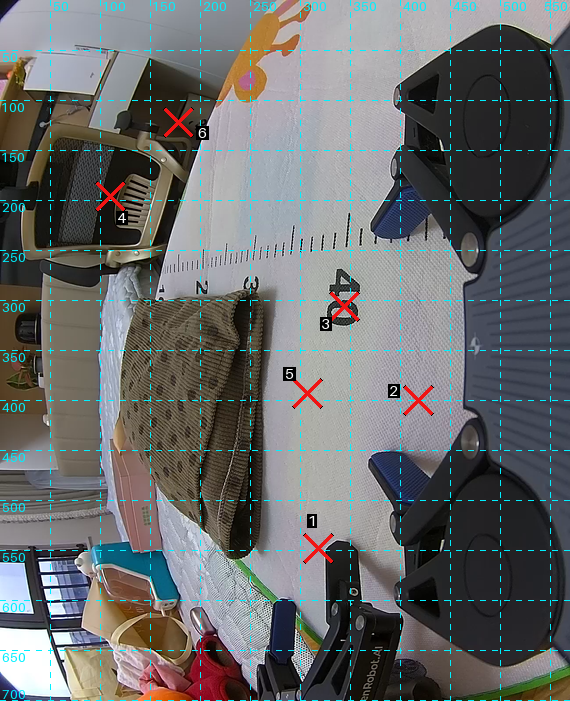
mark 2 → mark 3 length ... 6.9 cm
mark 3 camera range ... 18.0 cm
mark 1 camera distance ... 19.0 cm
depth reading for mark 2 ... 13.9 cm
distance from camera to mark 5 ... 20.2 cm
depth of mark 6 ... 142.3 cm
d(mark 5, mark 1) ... 10.8 cm
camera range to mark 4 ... 89.8 cm
